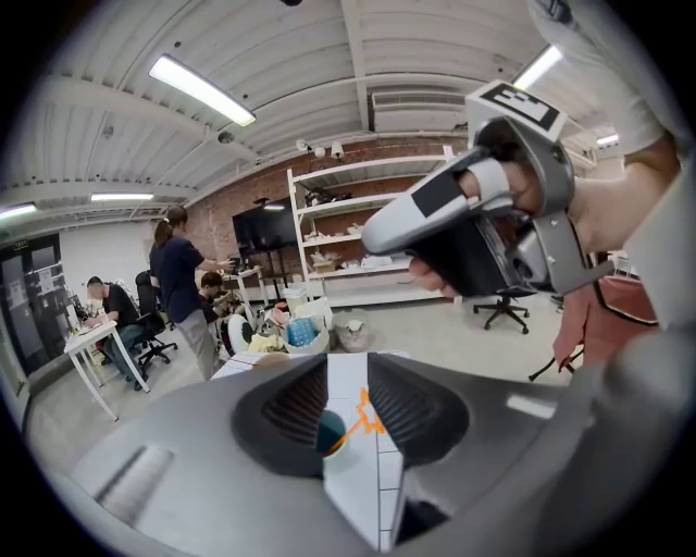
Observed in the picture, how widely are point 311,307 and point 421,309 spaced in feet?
4.689

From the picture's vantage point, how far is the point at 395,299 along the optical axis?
2170mm

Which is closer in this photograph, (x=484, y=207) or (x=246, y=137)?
(x=484, y=207)

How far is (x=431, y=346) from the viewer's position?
1418mm

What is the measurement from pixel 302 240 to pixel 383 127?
6.710 ft

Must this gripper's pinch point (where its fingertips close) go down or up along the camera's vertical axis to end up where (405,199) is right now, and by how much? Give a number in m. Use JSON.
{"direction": "up", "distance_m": 0.100}

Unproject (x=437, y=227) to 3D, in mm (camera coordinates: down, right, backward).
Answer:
(-29, 52, -90)

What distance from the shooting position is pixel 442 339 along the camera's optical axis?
1470mm

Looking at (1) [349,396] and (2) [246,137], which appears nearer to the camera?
(1) [349,396]

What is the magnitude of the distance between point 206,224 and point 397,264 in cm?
410.2

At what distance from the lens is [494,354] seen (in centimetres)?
111.6

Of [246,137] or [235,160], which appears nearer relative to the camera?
[246,137]

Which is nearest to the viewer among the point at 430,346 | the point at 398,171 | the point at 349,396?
the point at 349,396

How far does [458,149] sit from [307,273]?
3111 mm

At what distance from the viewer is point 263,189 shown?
8.445 feet

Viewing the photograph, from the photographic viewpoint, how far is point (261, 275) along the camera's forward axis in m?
2.827

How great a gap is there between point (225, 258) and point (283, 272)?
1.716 meters

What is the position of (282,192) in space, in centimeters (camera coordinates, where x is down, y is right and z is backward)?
(-146.9, -120.4, -254.7)

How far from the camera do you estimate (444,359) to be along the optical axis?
1239mm

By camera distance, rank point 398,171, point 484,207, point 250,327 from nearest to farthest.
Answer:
1. point 484,207
2. point 250,327
3. point 398,171

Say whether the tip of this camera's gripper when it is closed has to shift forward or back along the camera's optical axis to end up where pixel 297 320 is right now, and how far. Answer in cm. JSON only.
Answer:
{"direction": "forward", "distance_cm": 121.9}

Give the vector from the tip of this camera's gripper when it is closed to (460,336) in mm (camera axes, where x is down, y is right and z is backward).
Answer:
(568, 1110, -1338)

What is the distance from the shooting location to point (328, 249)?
264.4cm

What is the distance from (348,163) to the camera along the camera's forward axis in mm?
2329

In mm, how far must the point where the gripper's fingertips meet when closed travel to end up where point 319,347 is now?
1077

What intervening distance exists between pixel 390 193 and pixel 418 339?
210.0 cm

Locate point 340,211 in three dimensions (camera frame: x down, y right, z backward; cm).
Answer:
(-98.6, -16.0, -239.4)
